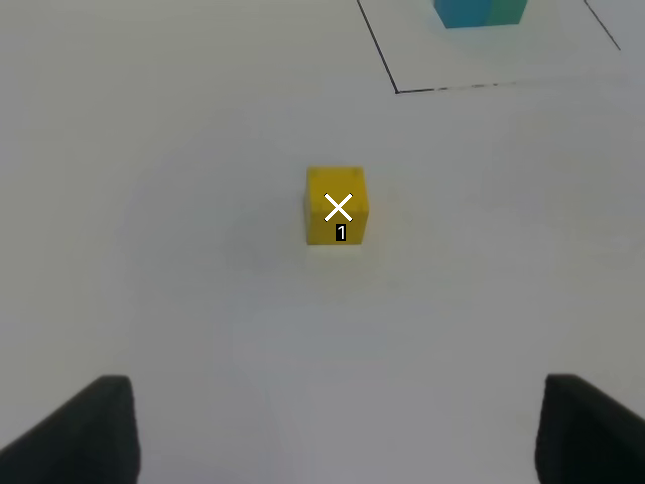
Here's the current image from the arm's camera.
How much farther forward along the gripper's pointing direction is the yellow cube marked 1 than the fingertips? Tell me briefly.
Roughly 28.6 centimeters ahead of the tips.
